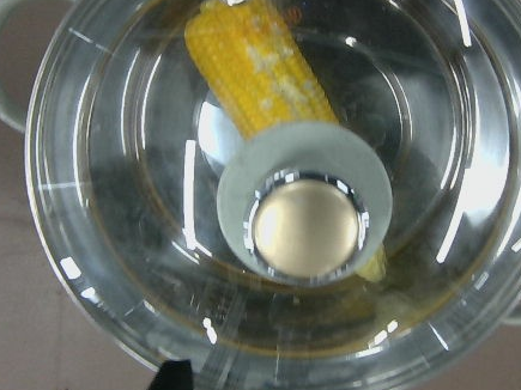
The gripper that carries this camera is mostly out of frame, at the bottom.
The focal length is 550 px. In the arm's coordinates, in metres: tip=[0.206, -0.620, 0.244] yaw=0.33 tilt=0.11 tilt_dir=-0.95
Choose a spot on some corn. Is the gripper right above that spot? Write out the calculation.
Corn: at (247, 55)
Where the gripper would land: (325, 185)
Gap right in the image ≈ -0.042 m
Gap up in the image ≈ 0.091 m
Image right, in the arm's axes = (cos(yaw), sin(yaw)) = (cos(0.33), sin(0.33)) = (0.946, 0.324)
Image up, in the arm's axes = (-sin(yaw), cos(yaw)) = (-0.324, 0.946)
Move = gap right * image right + gap up * image up = -0.042 * (0.946, 0.324) + 0.091 * (-0.324, 0.946) = (-0.069, 0.072) m
Goal = tip + move = (0.206, -0.620) + (-0.069, 0.072) = (0.137, -0.548) m
Distance to move = sqrt((-0.069)^2 + 0.072^2) = 0.100 m
Lined up (within 0.02 m)? 0.100 >= 0.02, so no
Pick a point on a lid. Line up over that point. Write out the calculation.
Lid: at (321, 25)
Where the gripper would land: (325, 185)
Gap right in the image ≈ -0.002 m
Gap up in the image ≈ 0.108 m
Image right, in the arm's axes = (cos(yaw), sin(yaw)) = (cos(0.33), sin(0.33)) = (0.946, 0.324)
Image up, in the arm's axes = (-sin(yaw), cos(yaw)) = (-0.324, 0.946)
Move = gap right * image right + gap up * image up = -0.002 * (0.946, 0.324) + 0.108 * (-0.324, 0.946) = (-0.037, 0.102) m
Goal = tip + move = (0.206, -0.620) + (-0.037, 0.102) = (0.169, -0.518) m
Distance to move = sqrt((-0.037)^2 + 0.102^2) = 0.109 m
Already lined up (within 0.02 m)? 0.109 >= 0.02, so no
